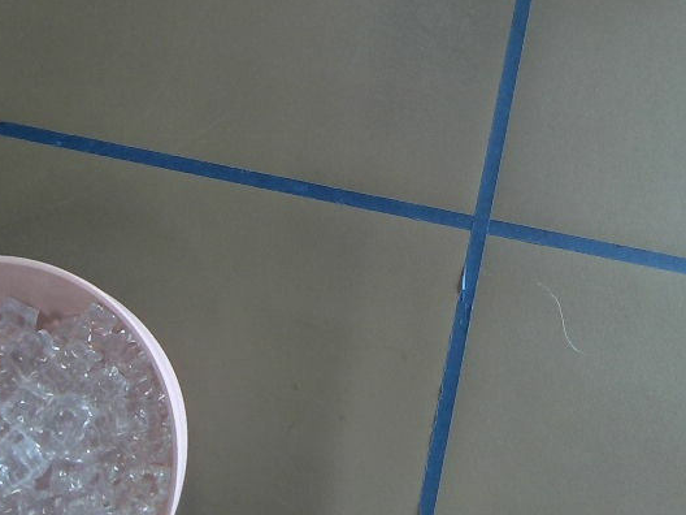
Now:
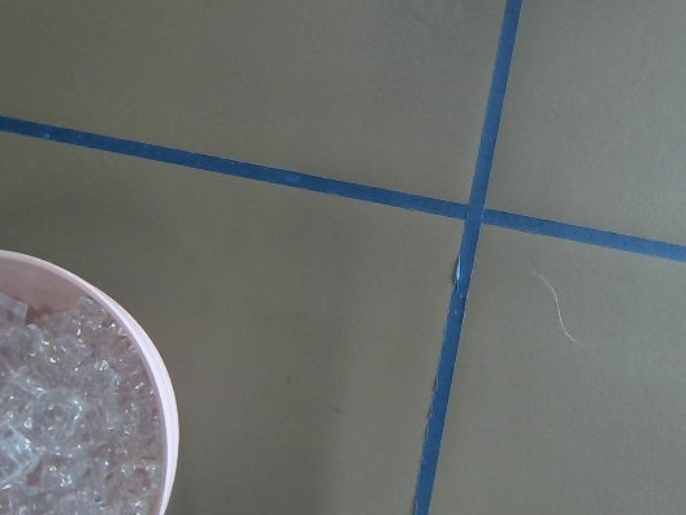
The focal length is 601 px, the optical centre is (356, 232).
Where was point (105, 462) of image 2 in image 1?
[114, 467]
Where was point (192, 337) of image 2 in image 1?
[200, 344]
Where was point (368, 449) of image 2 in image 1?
[373, 456]
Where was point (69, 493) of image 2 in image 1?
[78, 498]
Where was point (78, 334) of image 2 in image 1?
[89, 340]
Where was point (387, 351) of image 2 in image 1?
[393, 360]
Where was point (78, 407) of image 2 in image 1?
[88, 413]
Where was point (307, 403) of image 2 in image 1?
[313, 411]
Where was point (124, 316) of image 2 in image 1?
[134, 322]
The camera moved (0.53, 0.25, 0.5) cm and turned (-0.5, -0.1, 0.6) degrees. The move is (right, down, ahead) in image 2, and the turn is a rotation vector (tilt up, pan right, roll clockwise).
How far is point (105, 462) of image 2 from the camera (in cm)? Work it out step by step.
Same point in image 1: (114, 467)
Lens distortion: small
With the camera's turn undone = (114, 467) rotated by (0.5, 0.1, -0.6) degrees = (118, 463)
Disparity in x = 118 − 105 = 13 px
Pixels from centre = 118 − 356 = -238 px
Depth = (focal length × move right − pixels from centre × move ahead) ÷ disparity = (601 × 0.53 − (-238) × 0.5) ÷ 13 = (318.53 − (-119)) ÷ 13 = 437.53 ÷ 13 = 33.7 cm
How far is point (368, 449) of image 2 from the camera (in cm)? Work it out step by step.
Same point in image 1: (373, 456)
Lens distortion: small
With the camera's turn undone = (373, 456) rotated by (0.5, 0.1, -0.6) degrees = (376, 450)
Disparity in x = 376 − 368 = 8 px, too small to triangulate
Depth ≈ 37.4 cm
